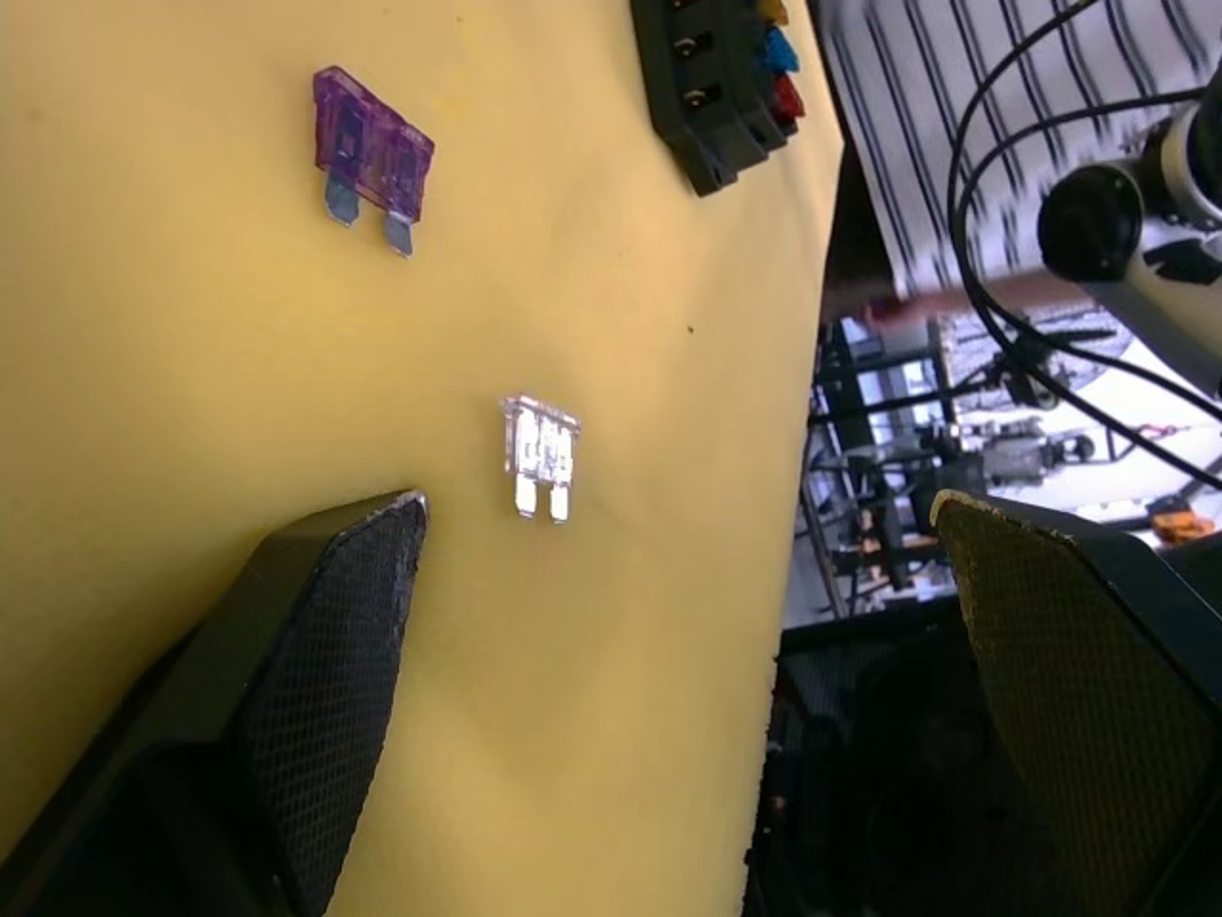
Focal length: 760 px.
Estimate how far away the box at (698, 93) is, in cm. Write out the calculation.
True size ≈ 3.6 cm
Opposite edges: (647, 101), (774, 83)
Apparent size = √((774 - 647)² + (101 - 83)²) = 128 px
Distance = focal length · true size / apparent size = 760 · 3.6 / 128 = 21.4 cm
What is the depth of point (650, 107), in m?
0.209
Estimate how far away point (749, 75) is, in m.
0.202
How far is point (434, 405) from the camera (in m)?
0.106
